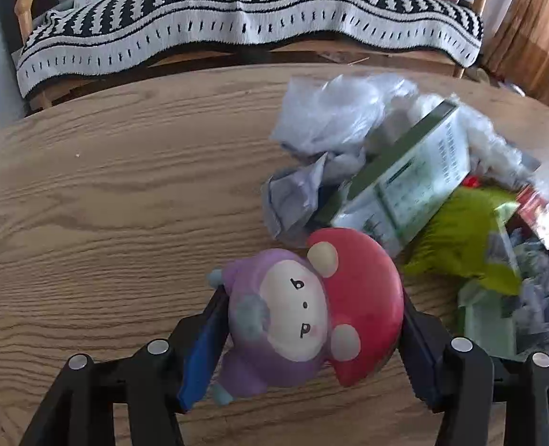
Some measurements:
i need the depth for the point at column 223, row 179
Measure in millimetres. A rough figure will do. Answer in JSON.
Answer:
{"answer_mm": 212}
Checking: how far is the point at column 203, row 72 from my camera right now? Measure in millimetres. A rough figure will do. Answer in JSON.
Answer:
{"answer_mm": 314}
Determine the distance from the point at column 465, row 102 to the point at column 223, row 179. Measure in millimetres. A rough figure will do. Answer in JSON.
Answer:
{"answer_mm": 330}
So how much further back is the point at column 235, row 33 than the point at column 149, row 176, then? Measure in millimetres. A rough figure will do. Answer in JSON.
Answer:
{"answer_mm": 445}
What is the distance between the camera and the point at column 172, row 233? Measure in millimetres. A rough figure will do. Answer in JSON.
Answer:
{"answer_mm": 185}
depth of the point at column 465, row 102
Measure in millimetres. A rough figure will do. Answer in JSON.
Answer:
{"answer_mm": 306}
